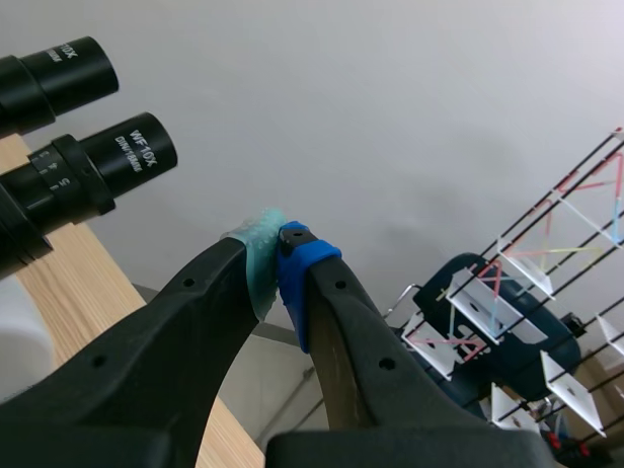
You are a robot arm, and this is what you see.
sensor-to-eyepiece at (127, 155) distance: 6.5 inches
measured depth of the spot at pixel (130, 107): 38.0 inches
depth reading for the spot at pixel (295, 393): 62.3 inches
